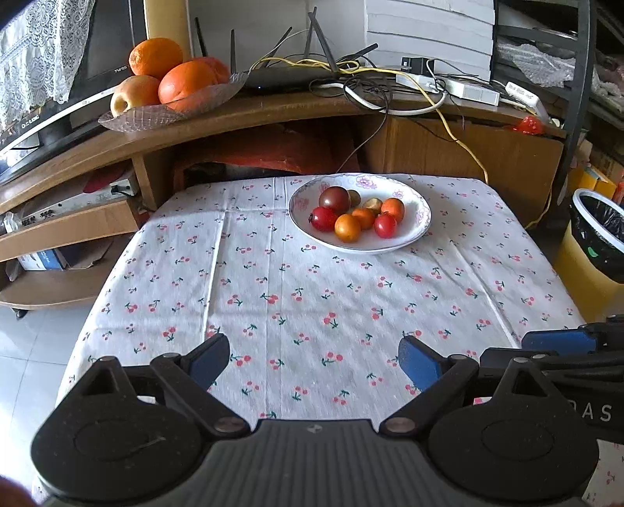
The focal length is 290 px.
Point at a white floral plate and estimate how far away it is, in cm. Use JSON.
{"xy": [369, 185], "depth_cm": 41.9}
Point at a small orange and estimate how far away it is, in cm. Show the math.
Pixel: (393, 206)
Endpoints: (383, 202), (404, 214)
Apparent size = √((404 - 383)² + (214 - 202)²) = 24 px
Actual size ≈ 3.1 cm
Distance = focal length × actual size / apparent size = 290 × 3.1 / 24 = 37.5 cm
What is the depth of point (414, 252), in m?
0.338
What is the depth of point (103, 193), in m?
0.379
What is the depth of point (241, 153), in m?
0.457
